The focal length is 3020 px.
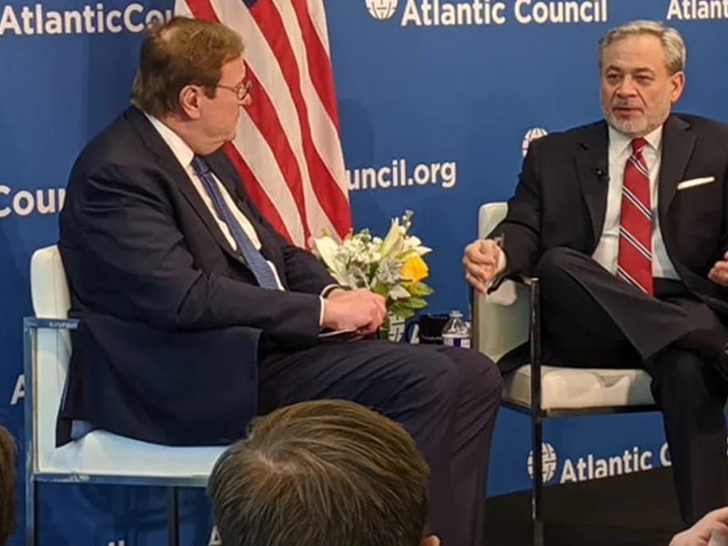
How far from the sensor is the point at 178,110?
23.9 feet

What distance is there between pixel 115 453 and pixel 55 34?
1.43 meters

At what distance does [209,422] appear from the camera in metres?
6.97

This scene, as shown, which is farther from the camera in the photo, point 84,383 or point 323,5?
point 323,5

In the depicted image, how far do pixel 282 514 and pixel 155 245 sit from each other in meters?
3.79

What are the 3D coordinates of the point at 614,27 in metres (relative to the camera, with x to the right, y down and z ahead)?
(0.84, -0.83, 10.17)

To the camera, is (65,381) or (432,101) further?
(432,101)

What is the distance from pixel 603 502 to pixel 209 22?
305cm

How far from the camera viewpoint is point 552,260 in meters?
8.26

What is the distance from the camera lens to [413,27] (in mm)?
9436

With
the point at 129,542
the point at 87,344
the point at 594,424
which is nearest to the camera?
the point at 87,344

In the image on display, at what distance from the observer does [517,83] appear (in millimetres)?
9878

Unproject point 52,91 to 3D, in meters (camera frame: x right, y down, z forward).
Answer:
(-0.82, -0.48, 8.03)

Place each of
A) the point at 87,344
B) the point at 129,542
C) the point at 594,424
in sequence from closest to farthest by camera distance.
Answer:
the point at 87,344 → the point at 129,542 → the point at 594,424

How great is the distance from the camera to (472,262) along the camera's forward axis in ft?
27.2

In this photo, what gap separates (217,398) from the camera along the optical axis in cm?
695

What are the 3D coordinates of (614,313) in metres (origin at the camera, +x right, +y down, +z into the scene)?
(0.68, 0.11, 8.16)

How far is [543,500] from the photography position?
967cm

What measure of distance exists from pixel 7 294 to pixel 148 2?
94 centimetres

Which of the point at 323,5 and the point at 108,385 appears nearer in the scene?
the point at 108,385

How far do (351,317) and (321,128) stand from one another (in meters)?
1.51

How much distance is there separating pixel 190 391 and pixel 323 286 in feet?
3.00

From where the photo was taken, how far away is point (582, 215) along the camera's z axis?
8.70 m
